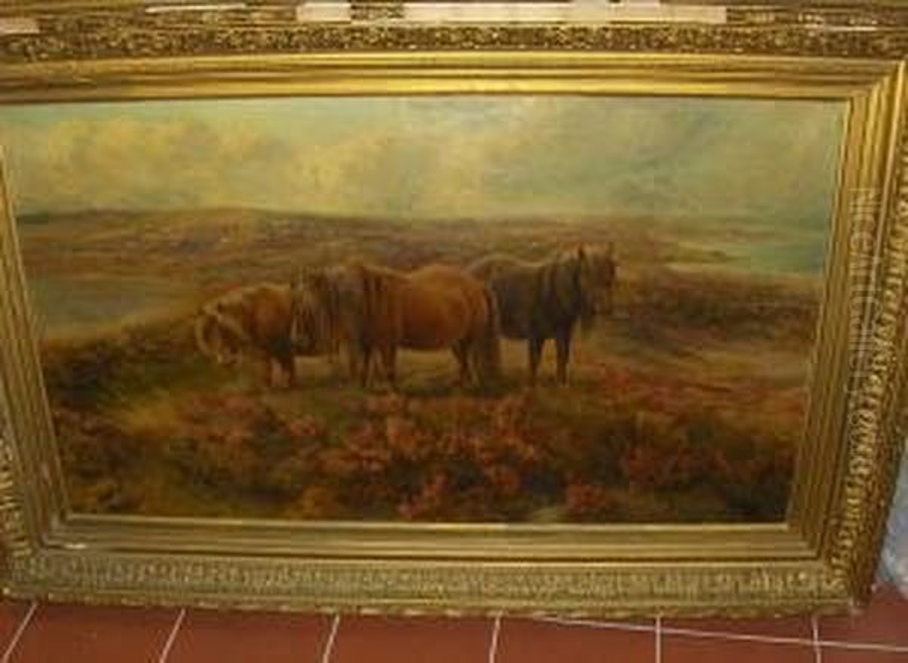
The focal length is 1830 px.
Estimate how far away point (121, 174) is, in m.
2.207
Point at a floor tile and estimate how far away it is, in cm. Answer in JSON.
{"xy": [748, 627], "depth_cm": 247.1}
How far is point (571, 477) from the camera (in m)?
2.374
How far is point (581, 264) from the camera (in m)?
2.224
